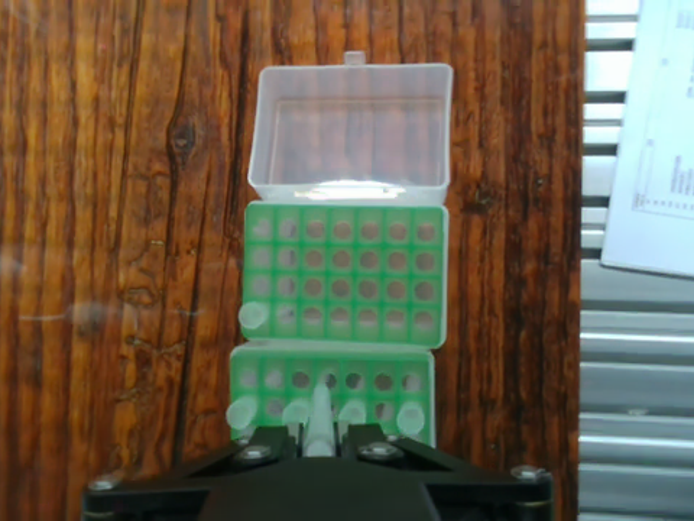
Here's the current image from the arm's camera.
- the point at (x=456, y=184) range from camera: 20 inches
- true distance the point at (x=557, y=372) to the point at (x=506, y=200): 5 inches
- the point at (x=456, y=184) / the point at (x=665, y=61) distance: 7 inches
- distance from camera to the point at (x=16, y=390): 22 inches
